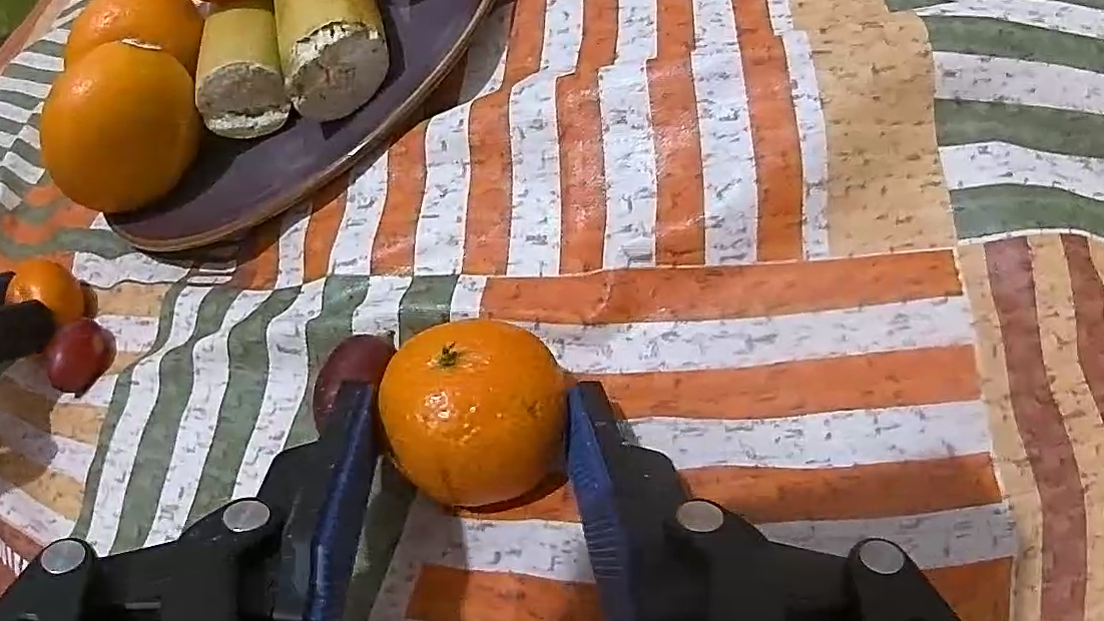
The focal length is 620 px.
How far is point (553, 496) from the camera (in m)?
0.12
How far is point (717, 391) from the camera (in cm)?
12.0
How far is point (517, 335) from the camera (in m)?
0.12
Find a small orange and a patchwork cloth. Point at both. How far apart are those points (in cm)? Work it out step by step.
Small orange: pixel (475, 393), depth ≈ 10.7 cm
Patchwork cloth: pixel (814, 144), depth ≈ 12.6 cm
Offset across the image ≈ 9.4 cm
Depth offset = 12.6 - 10.7 = 1.9 cm
Total distance = √(offset across the image² + depth offset²) = √(9.4² + 1.9²) = 9.6 cm
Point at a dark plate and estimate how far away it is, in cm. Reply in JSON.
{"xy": [235, 185], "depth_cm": 20.8}
